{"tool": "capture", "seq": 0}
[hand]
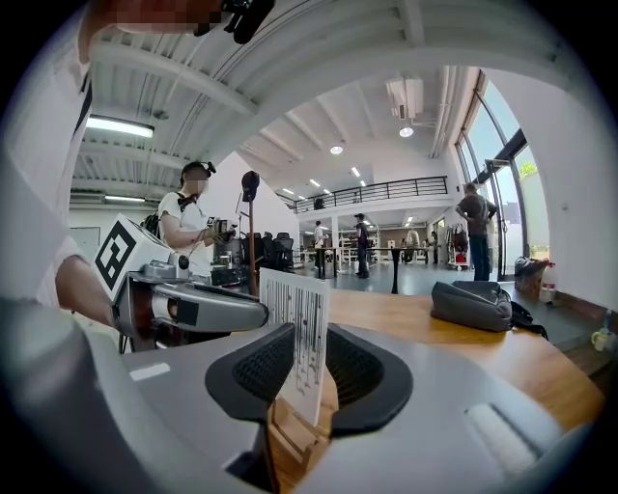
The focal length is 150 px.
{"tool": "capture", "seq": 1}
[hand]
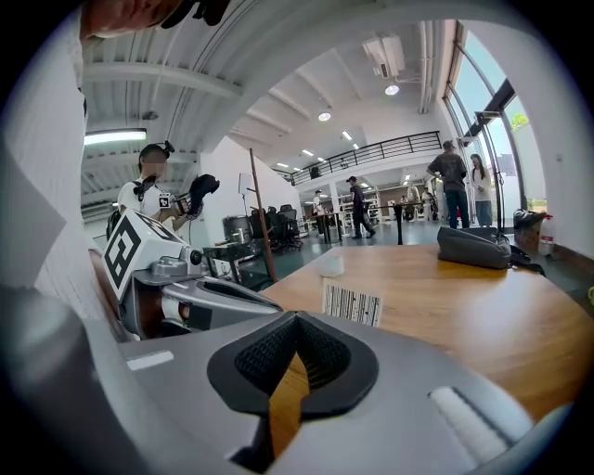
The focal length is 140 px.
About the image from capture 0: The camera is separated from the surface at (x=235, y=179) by ten feet.
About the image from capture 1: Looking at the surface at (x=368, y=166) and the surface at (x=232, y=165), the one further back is the surface at (x=368, y=166).
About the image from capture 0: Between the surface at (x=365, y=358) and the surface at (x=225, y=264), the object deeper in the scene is the surface at (x=225, y=264).
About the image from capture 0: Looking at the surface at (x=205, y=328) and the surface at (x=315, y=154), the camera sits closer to the surface at (x=205, y=328).
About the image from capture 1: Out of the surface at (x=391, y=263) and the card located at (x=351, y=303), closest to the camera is the card located at (x=351, y=303).
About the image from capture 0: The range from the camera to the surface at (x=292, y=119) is twelve feet.
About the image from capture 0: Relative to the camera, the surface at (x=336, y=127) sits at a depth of thirteen feet.
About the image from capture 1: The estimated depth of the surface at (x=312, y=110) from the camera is thirteen feet.
